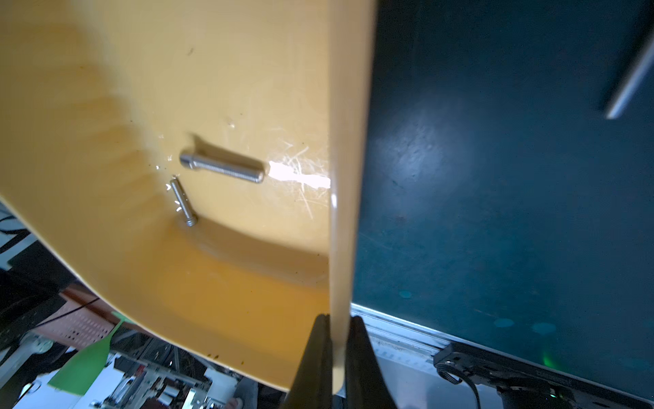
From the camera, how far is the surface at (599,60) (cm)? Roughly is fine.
8 centimetres
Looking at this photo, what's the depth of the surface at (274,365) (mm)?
134 millimetres
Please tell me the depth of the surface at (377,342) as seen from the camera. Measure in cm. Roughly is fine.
30 centimetres
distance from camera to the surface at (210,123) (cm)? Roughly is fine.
13 centimetres
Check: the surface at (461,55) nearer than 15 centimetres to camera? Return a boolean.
true
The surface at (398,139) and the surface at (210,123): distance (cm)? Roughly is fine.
11 centimetres
